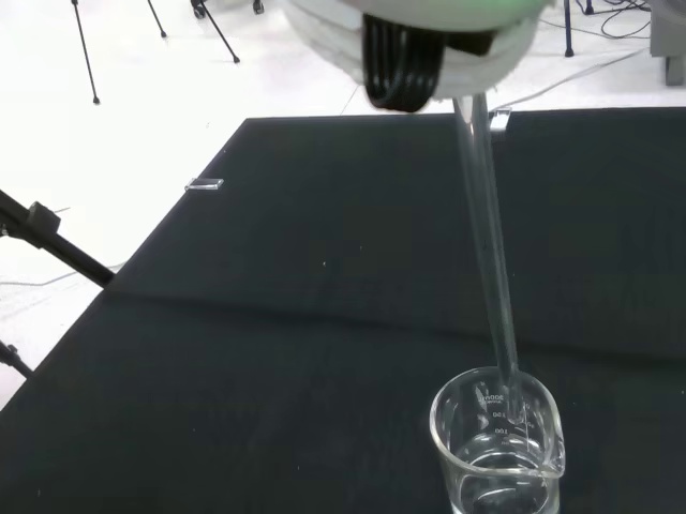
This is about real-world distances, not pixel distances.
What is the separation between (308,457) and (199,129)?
2282 mm

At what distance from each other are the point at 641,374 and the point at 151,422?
0.372m

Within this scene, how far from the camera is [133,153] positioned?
256.3 centimetres

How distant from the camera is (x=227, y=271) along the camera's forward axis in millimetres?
652

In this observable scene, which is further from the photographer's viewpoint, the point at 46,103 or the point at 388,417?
the point at 46,103

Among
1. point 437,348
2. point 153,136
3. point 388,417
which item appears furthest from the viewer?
point 153,136

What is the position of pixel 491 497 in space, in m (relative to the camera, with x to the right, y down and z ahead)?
(0.081, 0.134, 0.370)

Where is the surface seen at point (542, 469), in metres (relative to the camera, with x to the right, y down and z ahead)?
(0.098, 0.105, 0.328)

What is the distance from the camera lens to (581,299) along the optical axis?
1.724ft

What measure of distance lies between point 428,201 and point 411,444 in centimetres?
28.1

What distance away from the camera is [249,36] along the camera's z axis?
3201 mm

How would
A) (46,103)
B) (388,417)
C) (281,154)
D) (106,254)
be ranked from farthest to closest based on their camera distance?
(46,103), (106,254), (281,154), (388,417)

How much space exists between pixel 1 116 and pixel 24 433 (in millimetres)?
3033

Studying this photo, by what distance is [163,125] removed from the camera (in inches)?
105.80

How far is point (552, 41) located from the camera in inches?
97.04

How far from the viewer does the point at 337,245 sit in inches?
25.41

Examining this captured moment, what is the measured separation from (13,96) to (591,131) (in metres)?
3.278

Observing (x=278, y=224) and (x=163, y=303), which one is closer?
(x=163, y=303)

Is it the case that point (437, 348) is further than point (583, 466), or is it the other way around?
point (437, 348)

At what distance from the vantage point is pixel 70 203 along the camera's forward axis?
237.4 centimetres

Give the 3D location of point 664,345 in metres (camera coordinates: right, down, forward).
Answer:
(0.229, 0.063, 0.476)

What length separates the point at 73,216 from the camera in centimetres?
229.5

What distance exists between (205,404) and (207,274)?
164 mm
